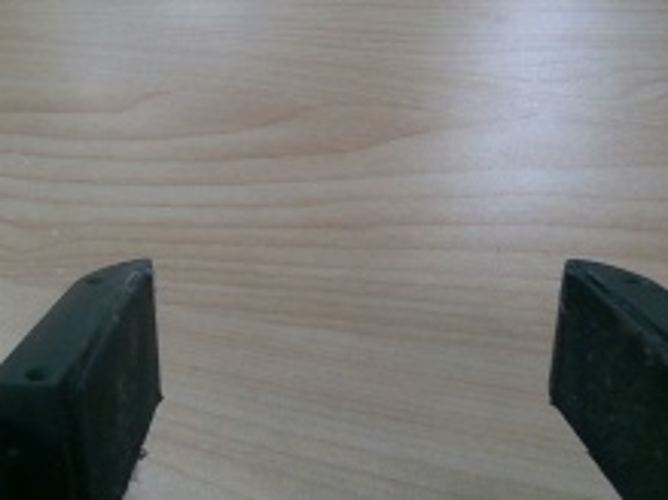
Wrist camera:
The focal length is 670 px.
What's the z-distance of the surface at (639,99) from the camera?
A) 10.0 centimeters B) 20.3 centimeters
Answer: B)
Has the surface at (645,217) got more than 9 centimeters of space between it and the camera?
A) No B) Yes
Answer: B)
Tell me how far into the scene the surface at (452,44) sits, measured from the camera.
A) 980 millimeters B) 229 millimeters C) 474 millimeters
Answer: B)
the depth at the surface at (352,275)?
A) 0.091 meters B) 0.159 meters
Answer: B)
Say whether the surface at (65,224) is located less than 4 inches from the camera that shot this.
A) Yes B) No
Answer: B)
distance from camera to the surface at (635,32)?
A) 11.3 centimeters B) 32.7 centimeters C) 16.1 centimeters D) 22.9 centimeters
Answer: D)
